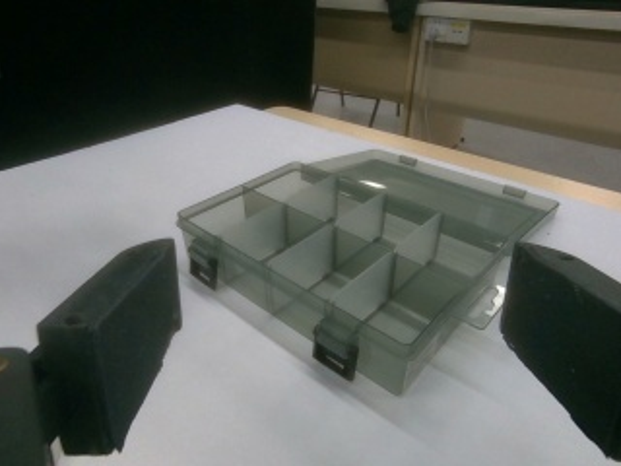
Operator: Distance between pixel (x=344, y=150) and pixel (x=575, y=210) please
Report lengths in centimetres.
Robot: I'd say 25.2 cm.
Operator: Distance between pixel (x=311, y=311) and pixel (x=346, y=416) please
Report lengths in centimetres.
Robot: I'd say 5.7 cm.
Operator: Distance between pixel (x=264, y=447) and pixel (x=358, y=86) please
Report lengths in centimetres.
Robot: I'd say 191.3 cm.
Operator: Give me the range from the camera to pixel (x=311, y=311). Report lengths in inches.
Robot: Roughly 9.3 in.
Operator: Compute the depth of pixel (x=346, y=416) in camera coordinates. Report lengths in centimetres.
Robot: The camera is 21.6 cm from pixel (x=346, y=416).
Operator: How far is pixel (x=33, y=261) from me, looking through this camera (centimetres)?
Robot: Depth: 32.4 cm.
